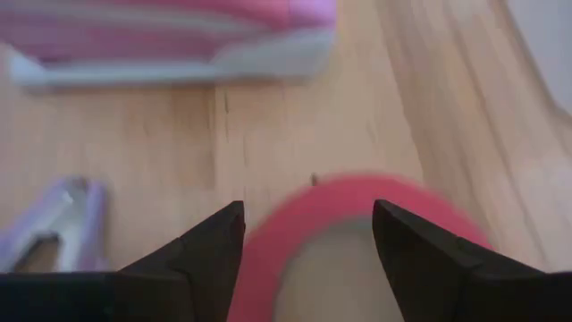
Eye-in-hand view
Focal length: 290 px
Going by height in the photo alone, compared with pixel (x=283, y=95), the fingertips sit lower.
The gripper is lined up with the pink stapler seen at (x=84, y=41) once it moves 104mm to the left and 62mm up.
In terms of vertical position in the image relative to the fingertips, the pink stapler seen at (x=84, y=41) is further up.
